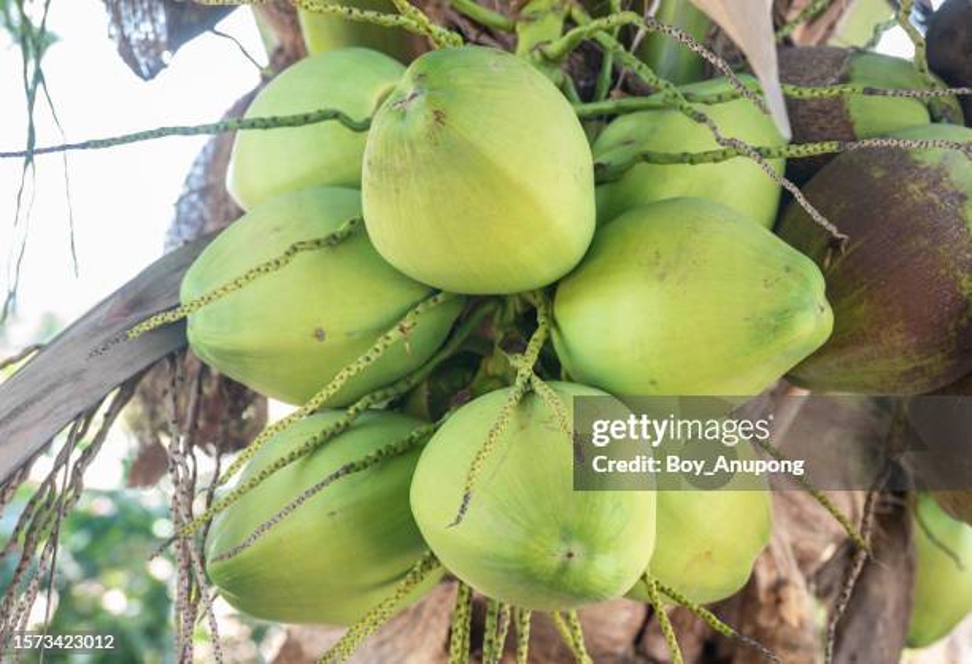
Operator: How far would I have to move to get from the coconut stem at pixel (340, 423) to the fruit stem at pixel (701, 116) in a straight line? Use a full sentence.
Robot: The estimated distance from the fruit stem at pixel (701, 116) to the coconut stem at pixel (340, 423) is 0.35 metres.
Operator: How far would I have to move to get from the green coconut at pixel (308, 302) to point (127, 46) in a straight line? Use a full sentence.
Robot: The estimated distance from point (127, 46) to the green coconut at pixel (308, 302) is 0.45 metres.
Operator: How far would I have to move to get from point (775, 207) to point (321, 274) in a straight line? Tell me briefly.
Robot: The estimated distance from point (321, 274) to point (775, 207) is 0.37 metres.
